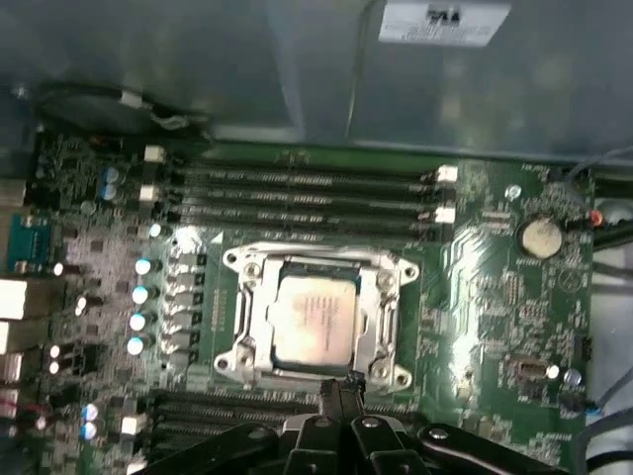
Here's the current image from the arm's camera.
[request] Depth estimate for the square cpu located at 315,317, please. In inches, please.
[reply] Approx. 7.9 inches
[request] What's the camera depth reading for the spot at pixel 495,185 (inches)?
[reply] Approx. 8.3 inches
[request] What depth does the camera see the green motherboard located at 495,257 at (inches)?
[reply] Approx. 8.2 inches
